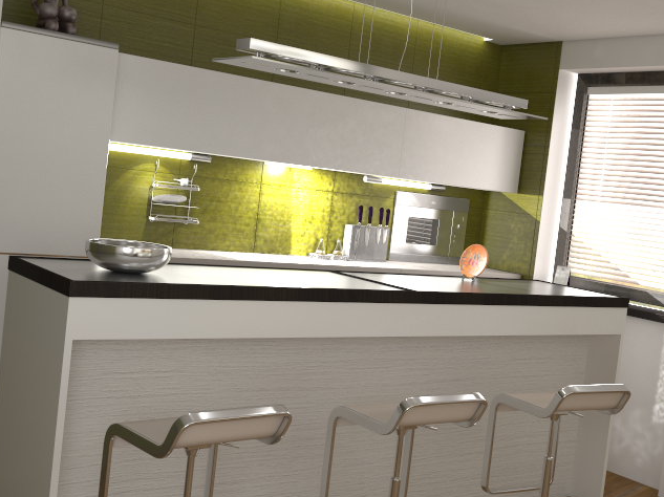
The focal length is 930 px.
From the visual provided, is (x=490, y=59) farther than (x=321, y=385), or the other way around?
(x=490, y=59)

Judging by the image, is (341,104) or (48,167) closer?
(48,167)

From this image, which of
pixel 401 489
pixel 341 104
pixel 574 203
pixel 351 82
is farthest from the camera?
pixel 574 203

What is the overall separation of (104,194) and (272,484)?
1.94 metres

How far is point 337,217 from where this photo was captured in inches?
232

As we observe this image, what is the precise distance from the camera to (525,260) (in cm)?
624

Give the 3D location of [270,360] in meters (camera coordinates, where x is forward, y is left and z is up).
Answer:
(3.82, 0.25, -0.45)

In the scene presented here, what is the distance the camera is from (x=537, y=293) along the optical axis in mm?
4528

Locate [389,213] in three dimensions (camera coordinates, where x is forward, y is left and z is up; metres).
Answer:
(5.92, -0.37, 0.22)

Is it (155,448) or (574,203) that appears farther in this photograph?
(574,203)

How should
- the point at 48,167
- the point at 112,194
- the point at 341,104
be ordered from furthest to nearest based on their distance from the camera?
the point at 341,104 > the point at 112,194 > the point at 48,167

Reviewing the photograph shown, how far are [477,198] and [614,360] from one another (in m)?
2.04

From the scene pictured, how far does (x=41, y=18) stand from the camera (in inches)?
180

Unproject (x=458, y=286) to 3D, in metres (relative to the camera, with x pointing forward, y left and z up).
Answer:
(4.40, -0.61, -0.18)

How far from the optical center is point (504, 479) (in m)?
4.70

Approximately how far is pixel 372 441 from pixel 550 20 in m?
2.80

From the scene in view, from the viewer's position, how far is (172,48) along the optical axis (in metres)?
5.14

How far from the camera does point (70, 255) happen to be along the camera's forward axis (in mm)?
4482

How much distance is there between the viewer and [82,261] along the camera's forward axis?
373cm

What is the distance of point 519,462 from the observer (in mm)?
4754

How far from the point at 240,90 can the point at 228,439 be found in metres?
2.62

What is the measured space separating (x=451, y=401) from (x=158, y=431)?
39.6 inches

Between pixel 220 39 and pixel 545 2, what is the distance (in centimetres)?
182
